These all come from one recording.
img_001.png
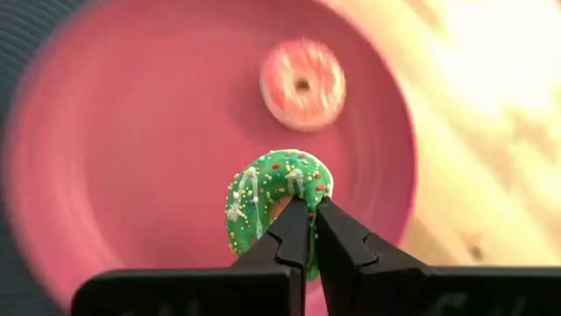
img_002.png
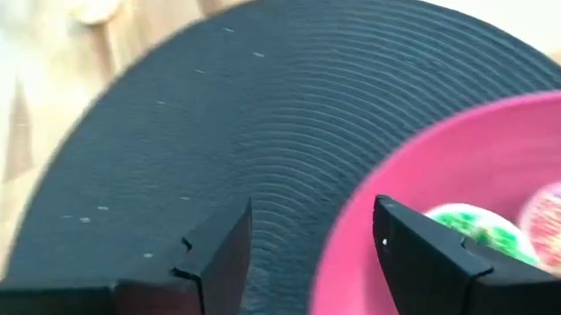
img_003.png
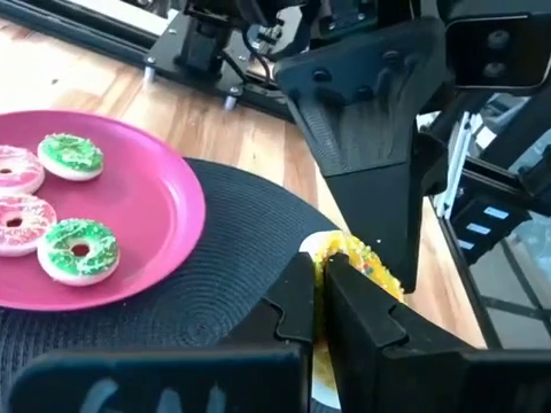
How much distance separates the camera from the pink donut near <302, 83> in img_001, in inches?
6.0 inches.
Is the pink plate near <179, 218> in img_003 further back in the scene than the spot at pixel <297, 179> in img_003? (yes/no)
No.
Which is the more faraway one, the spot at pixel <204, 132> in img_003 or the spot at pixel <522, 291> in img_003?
The spot at pixel <522, 291> in img_003.
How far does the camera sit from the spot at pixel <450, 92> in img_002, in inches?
6.5 inches.
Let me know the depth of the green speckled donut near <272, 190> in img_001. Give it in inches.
4.3 inches.
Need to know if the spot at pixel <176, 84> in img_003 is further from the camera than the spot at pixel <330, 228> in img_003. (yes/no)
Yes.
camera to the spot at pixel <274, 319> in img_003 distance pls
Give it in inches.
2.6 inches.
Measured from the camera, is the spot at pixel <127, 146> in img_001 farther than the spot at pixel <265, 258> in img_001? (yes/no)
Yes.
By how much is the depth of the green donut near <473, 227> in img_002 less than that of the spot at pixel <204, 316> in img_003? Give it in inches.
6.7 inches.
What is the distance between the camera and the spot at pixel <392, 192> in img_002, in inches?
5.5 inches.
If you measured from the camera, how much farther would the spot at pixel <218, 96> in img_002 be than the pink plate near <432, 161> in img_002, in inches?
3.2 inches.
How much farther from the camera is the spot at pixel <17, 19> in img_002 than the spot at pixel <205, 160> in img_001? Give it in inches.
8.0 inches.
